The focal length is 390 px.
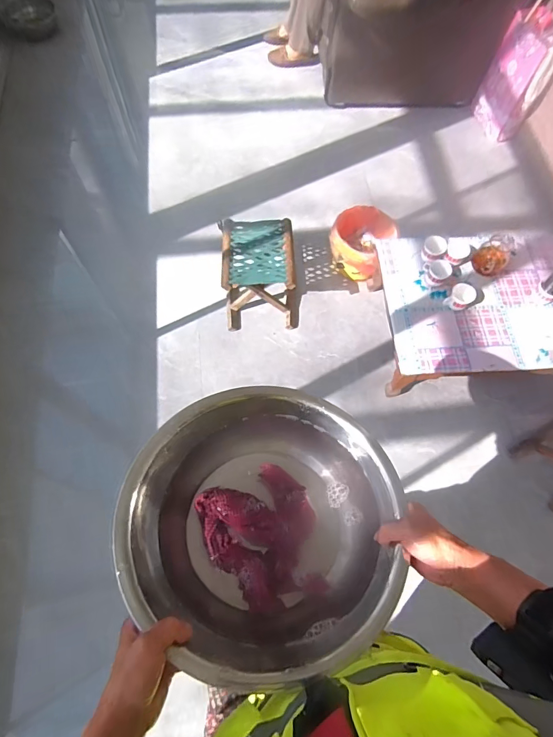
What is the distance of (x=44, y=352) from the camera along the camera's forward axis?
2.12 m

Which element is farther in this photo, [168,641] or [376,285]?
[376,285]

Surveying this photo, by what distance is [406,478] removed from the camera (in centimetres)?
138.0

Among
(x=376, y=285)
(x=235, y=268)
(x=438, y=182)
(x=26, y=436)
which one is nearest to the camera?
(x=235, y=268)

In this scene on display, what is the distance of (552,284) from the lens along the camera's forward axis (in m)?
1.35

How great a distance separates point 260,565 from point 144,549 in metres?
0.14

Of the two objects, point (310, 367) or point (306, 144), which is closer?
point (310, 367)

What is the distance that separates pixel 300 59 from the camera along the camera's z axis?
2.39m

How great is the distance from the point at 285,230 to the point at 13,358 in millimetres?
1445

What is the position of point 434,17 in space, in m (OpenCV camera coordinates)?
(0.701, -1.544, 1.885)

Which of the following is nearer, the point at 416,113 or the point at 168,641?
the point at 168,641

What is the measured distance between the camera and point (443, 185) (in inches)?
83.21

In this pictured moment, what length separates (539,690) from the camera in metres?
0.31

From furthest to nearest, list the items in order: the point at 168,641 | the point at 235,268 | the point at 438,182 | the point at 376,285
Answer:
the point at 438,182, the point at 376,285, the point at 235,268, the point at 168,641

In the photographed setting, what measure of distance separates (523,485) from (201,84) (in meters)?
2.54

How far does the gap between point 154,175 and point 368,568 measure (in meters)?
1.91

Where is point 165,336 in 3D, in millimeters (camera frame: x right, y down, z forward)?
(-431, -112, 1542)

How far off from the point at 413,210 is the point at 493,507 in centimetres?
130.2

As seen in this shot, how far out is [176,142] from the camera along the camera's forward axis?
6.685 ft

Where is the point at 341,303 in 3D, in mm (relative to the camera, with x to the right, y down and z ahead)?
(269, -255, 1650)

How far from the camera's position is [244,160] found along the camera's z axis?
6.584ft

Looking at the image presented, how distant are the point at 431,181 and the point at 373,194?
0.40 metres

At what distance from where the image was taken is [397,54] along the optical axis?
6.579ft
